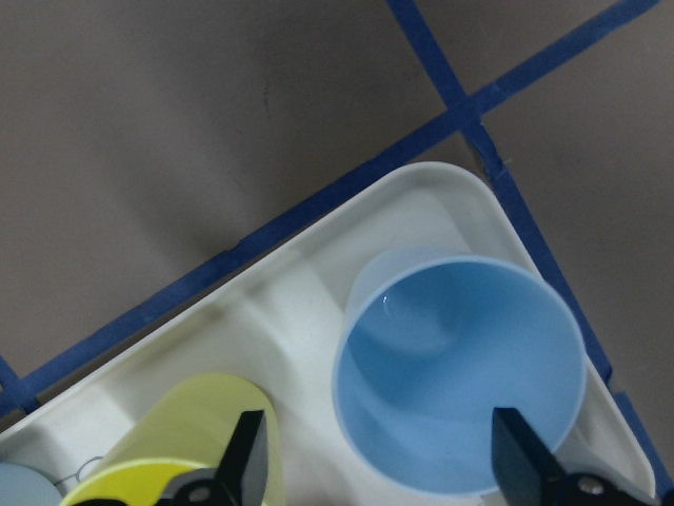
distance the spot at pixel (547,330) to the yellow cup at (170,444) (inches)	5
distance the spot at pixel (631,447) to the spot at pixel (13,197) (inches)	12
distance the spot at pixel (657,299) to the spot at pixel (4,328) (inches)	12
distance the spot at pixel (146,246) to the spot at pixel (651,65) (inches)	9
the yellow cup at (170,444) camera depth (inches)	6
